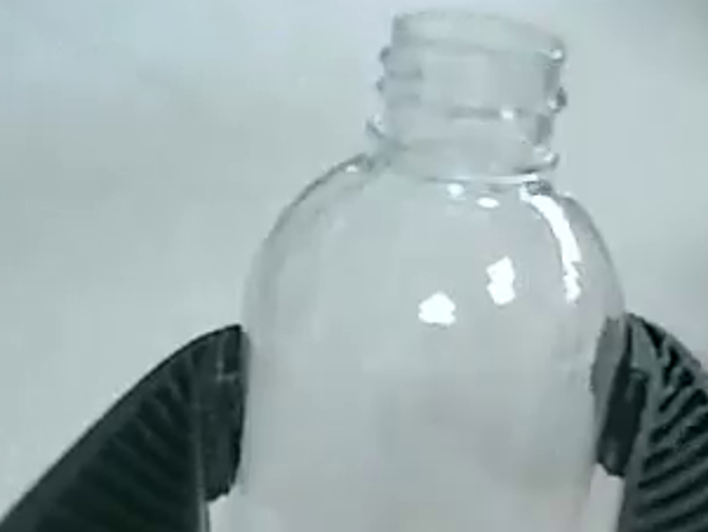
(1) Give me the range from the camera to the point at (158,476). Tell me briefly.
Solution: The camera is 105mm from the point at (158,476).
(2) How far back from the lens is the point at (219,245)? Tell me briefly.
Solution: Somewhere near 363mm.
(3) Now find how far the point at (219,245) is from the point at (419,488). Tell me briefly.
Solution: I get 247mm.
(4) For this image, is the point at (419,488) less than 200mm away from the camera?
Solution: yes
